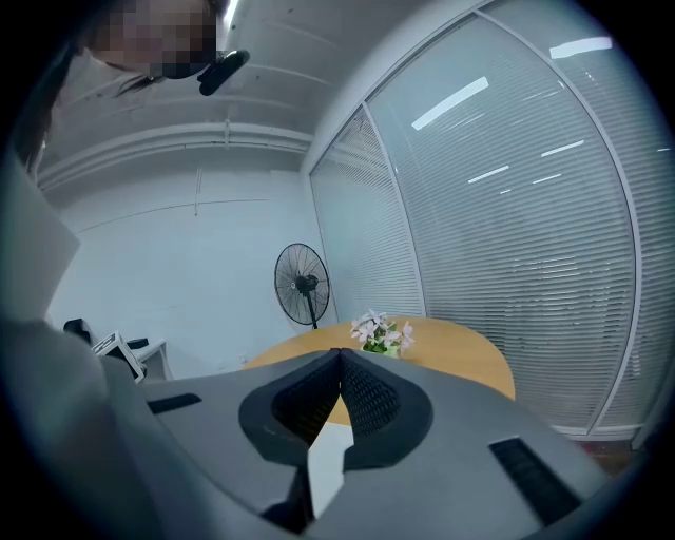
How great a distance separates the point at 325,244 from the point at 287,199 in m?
0.792

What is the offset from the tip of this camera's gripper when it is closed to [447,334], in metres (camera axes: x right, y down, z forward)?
(0.446, 0.211, 0.444)

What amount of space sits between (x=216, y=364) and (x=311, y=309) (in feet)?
4.005

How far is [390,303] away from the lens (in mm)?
1110

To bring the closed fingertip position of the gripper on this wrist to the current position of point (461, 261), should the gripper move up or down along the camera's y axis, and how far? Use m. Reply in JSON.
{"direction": "up", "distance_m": 0.099}

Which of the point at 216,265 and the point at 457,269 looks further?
the point at 216,265

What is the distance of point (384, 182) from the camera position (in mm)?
974

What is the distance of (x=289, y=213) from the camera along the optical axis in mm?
1854

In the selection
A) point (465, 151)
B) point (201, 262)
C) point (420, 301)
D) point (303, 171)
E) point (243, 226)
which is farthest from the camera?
point (303, 171)

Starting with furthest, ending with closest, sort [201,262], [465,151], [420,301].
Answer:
[201,262] > [420,301] > [465,151]

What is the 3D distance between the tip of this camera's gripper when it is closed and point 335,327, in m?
0.922

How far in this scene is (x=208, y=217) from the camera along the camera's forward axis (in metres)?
1.405

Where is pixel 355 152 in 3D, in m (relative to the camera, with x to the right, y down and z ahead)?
(0.130, -0.964, 1.122)

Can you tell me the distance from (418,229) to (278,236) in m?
1.490

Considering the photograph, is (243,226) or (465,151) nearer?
(465,151)

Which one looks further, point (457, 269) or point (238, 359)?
point (238, 359)

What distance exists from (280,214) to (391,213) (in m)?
1.380

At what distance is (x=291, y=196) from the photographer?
1892 millimetres

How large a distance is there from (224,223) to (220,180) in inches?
22.19

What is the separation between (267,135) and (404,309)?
88.74 inches

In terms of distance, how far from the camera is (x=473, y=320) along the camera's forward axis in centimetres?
65.2

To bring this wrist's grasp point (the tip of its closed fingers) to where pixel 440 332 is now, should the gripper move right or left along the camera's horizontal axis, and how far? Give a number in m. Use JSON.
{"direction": "right", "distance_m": 0.435}

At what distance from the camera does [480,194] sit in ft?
1.785

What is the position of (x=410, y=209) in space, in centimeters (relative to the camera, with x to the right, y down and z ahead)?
(42.1, -36.4, 86.9)

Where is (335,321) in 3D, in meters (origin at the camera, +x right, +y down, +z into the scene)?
(-0.049, 0.600, 1.820)

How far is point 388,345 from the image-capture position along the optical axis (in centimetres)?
39.3

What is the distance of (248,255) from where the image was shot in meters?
1.589
